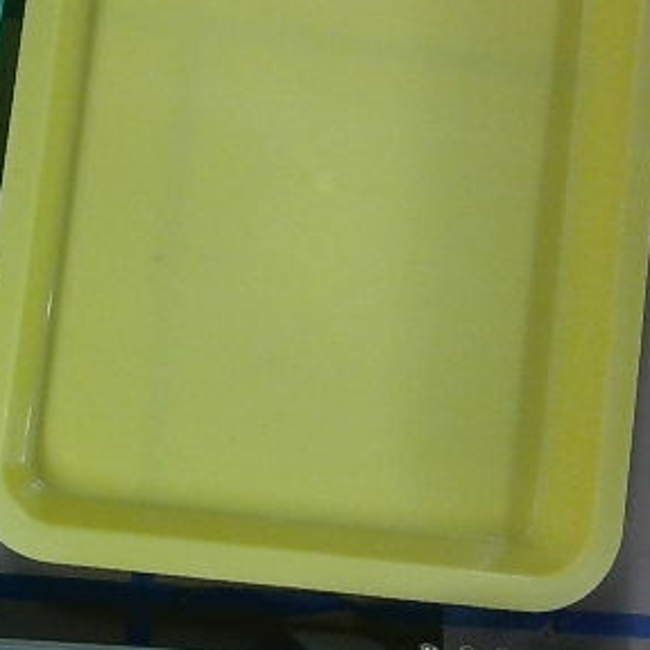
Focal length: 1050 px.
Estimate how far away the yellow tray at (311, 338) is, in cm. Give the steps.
Real size ≈ 26.0 cm
Edges: (10, 149), (648, 213)
Apparent size = √((648 − 10)² + (213 − 149)²) = 641 px
Depth = focal length × real size ÷ apparent size = 1050 × 26.0 ÷ 641 = 42.6 cm
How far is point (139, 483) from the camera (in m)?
0.431
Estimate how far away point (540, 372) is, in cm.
45.2
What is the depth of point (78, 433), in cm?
42.8
